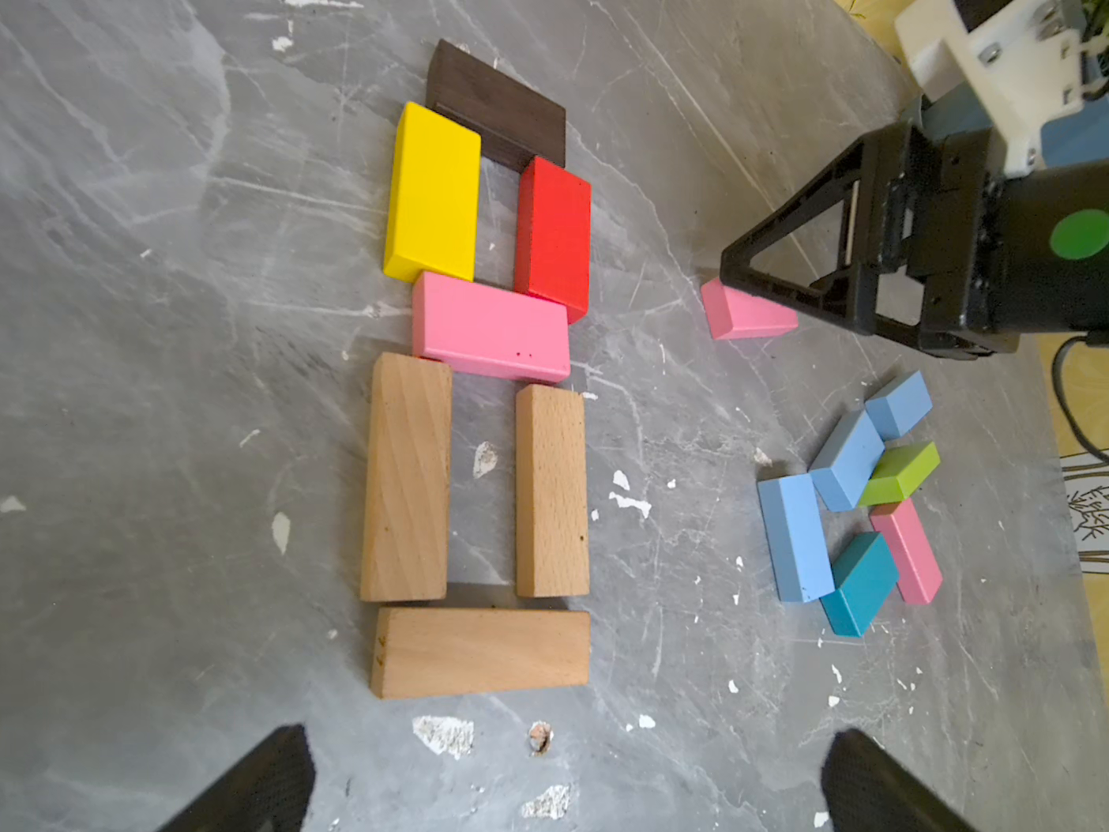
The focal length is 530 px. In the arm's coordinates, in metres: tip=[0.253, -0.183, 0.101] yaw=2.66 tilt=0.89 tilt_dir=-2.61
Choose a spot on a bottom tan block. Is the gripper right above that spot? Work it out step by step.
Bottom tan block: at (482, 650)
Where the gripper would land: (415, 693)
Error right in the picture ≈ 0.021 m
Error up in the picture ≈ 0.010 m
Picture right, in the arm's axes = (cos(yaw), sin(yaw)) = (cos(2.66), sin(2.66)) = (-0.886, 0.463)
Picture up, in the arm's axes = (-sin(yaw), cos(yaw)) = (-0.463, -0.886)
Move = error right × picture right + error up × picture up = 0.021 × (-0.886, 0.463) + 0.010 × (-0.463, -0.886) = (-0.023, 0.001) m
New position = tip + move = (0.253, -0.183) + (-0.023, 0.001) = (0.230, -0.182) m
Length of the move = √((-0.023)² + 0.001²) = 0.023 m
Lined up (within 0.02 m)? 0.023 ≥ 0.02, so no
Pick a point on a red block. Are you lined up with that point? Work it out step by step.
Red block: at (554, 234)
Where the gripper would land: (415, 693)
Error right in the picture ≈ 0.047 m
Error up in the picture ≈ 0.163 m
Picture right, in the arm's axes = (cos(yaw), sin(yaw)) = (cos(2.66), sin(2.66)) = (-0.886, 0.463)
Picture up, in the arm's axes = (-sin(yaw), cos(yaw)) = (-0.463, -0.886)
Move = error right × picture right + error up × picture up = 0.047 × (-0.886, 0.463) + 0.163 × (-0.463, -0.886) = (-0.117, -0.123) m
New position = tip + move = (0.253, -0.183) + (-0.117, -0.123) = (0.136, -0.306) m
Length of the move = √((-0.117)² + (-0.123)²) = 0.170 m
Lined up (within 0.02 m)? 0.170 ≥ 0.02, so no
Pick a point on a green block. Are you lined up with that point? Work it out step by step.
Green block: at (900, 473)
Where the gripper would land: (415, 693)
Error right in the picture ≈ 0.277 m
Error up in the picture ≈ 0.091 m
Picture right, in the arm's axes = (cos(yaw), sin(yaw)) = (cos(2.66), sin(2.66)) = (-0.886, 0.463)
Picture up, in the arm's axes = (-sin(yaw), cos(yaw)) = (-0.463, -0.886)
Move = error right × picture right + error up × picture up = 0.277 × (-0.886, 0.463) + 0.091 × (-0.463, -0.886) = (-0.288, 0.048) m
New position = tip + move = (0.253, -0.183) + (-0.288, 0.048) = (-0.035, -0.135) m
Length of the move = √((-0.288)² + 0.048²) = 0.292 m
Lined up (within 0.02 m)? 0.292 ≥ 0.02, so no
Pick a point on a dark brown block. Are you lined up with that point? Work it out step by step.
Dark brown block: at (499, 107)
Where the gripper would land: (415, 693)
Error right in the picture ≈ 0.020 m
Error up in the picture ≈ 0.208 m
Picture right, in the arm's axes = (cos(yaw), sin(yaw)) = (cos(2.66), sin(2.66)) = (-0.886, 0.463)
Picture up, in the arm's axes = (-sin(yaw), cos(yaw)) = (-0.463, -0.886)
Move = error right × picture right + error up × picture up = 0.020 × (-0.886, 0.463) + 0.208 × (-0.463, -0.886) = (-0.114, -0.175) m
New position = tip + move = (0.253, -0.183) + (-0.114, -0.175) = (0.139, -0.358) m
Length of the move = √((-0.114)² + (-0.175)²) = 0.209 m
Lined up (within 0.02 m)? 0.209 ≥ 0.02, so no
